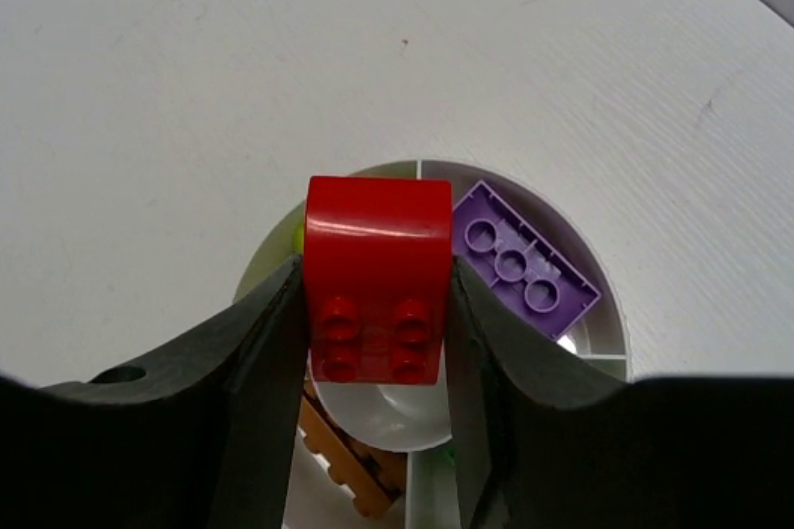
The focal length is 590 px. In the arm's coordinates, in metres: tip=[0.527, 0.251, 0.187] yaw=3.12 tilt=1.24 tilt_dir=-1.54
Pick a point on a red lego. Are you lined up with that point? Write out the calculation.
Red lego: pixel (378, 278)
Spot straight below the gripper: (378, 269)
Gap right in the image: about 0.003 m
Gap up in the image: about -0.006 m
Image right, in the arm's axes = (cos(yaw), sin(yaw)) = (cos(3.12), sin(3.12)) = (-1.000, 0.022)
Image up, in the arm's axes = (-sin(yaw), cos(yaw)) = (-0.022, -1.000)
Move = gap right * image right + gap up * image up = 0.003 * (-1.000, 0.022) + (-0.006) * (-0.022, -1.000) = (-0.003, 0.006) m
New position = tip + move = (0.527, 0.251) + (-0.003, 0.006) = (0.524, 0.257) m
Length of the move = sqrt((-0.003)^2 + 0.006^2) = 0.007 m
Lined up (within 0.02 m)? 0.007 < 0.02, so yes
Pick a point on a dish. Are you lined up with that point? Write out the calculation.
Dish: pixel (614, 313)
Spot straight below the gripper: (378, 269)
Gap right in the image: about 0.071 m
Gap up in the image: about 0.000 m
Image right, in the arm's axes = (cos(yaw), sin(yaw)) = (cos(3.12), sin(3.12)) = (-1.000, 0.022)
Image up, in the arm's axes = (-sin(yaw), cos(yaw)) = (-0.022, -1.000)
Move = gap right * image right + gap up * image up = 0.071 * (-1.000, 0.022) + 0.000 * (-0.022, -1.000) = (-0.071, 0.002) m
New position = tip + move = (0.527, 0.251) + (-0.071, 0.002) = (0.456, 0.253) m
Length of the move = sqrt((-0.071)^2 + 0.002^2) = 0.071 m
Lined up (within 0.02 m)? 0.071 >= 0.02, so no
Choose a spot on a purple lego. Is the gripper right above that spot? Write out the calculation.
Purple lego: pixel (528, 266)
Spot straight below the gripper: (378, 269)
Gap right in the image: about 0.044 m
Gap up in the image: about 0.019 m
Image right, in the arm's axes = (cos(yaw), sin(yaw)) = (cos(3.12), sin(3.12)) = (-1.000, 0.022)
Image up, in the arm's axes = (-sin(yaw), cos(yaw)) = (-0.022, -1.000)
Move = gap right * image right + gap up * image up = 0.044 * (-1.000, 0.022) + 0.019 * (-0.022, -1.000) = (-0.044, -0.018) m
New position = tip + move = (0.527, 0.251) + (-0.044, -0.018) = (0.483, 0.233) m
Length of the move = sqrt((-0.044)^2 + (-0.018)^2) = 0.048 m
Lined up (within 0.02 m)? 0.048 >= 0.02, so no
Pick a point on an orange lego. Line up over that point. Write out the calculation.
Orange lego: pixel (351, 459)
Spot straight below the gripper: (378, 269)
Gap right in the image: about -0.029 m
Gap up in the image: about -0.051 m
Image right, in the arm's axes = (cos(yaw), sin(yaw)) = (cos(3.12), sin(3.12)) = (-1.000, 0.022)
Image up, in the arm's axes = (-sin(yaw), cos(yaw)) = (-0.022, -1.000)
Move = gap right * image right + gap up * image up = -0.029 * (-1.000, 0.022) + (-0.051) * (-0.022, -1.000) = (0.030, 0.050) m
New position = tip + move = (0.527, 0.251) + (0.030, 0.050) = (0.557, 0.301) m
Length of the move = sqrt(0.030^2 + 0.050^2) = 0.058 m
Lined up before moving (within 0.02 m)? 0.058 >= 0.02, so no
